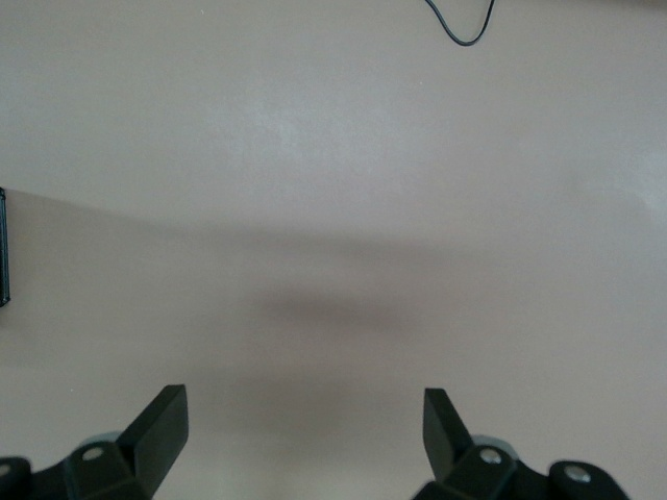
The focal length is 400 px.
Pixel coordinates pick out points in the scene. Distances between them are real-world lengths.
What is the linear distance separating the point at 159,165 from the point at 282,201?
16.5cm

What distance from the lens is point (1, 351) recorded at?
0.559 m

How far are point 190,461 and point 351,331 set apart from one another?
0.315 m

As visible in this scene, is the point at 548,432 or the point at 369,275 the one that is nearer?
the point at 369,275

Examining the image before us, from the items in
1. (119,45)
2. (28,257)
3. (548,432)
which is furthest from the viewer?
(548,432)

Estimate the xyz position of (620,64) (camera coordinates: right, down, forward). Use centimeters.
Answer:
(36.7, -24.2, 51.6)

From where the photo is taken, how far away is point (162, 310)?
0.555 meters

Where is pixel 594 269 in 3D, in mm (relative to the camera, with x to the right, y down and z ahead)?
(365, 25, 564)

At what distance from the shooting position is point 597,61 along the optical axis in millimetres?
514

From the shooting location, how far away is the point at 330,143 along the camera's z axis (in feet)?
1.715

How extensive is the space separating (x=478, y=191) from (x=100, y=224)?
0.506 m

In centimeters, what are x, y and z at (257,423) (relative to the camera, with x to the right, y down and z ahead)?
(-11.5, 25.3, 59.0)

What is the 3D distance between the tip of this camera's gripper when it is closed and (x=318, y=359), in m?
0.422

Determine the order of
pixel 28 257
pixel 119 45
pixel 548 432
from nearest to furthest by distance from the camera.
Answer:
pixel 119 45
pixel 28 257
pixel 548 432

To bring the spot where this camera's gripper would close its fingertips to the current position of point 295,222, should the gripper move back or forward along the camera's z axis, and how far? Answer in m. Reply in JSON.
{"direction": "forward", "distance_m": 0.376}

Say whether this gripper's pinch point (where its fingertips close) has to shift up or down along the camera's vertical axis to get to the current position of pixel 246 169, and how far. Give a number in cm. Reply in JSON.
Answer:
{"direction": "up", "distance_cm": 16.7}

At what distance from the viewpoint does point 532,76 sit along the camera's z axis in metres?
0.515

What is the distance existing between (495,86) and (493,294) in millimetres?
277

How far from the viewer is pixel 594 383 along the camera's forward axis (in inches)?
23.45

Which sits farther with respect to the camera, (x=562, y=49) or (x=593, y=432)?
(x=593, y=432)

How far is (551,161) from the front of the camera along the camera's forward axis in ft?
1.758

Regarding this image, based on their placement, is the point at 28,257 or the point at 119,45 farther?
the point at 28,257

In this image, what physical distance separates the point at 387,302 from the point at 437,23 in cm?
36.7

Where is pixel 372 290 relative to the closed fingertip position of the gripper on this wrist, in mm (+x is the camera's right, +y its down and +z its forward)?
(61, -6, 396)

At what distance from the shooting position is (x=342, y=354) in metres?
0.575

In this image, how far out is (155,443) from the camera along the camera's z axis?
0.404 ft

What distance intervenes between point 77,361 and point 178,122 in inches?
14.36
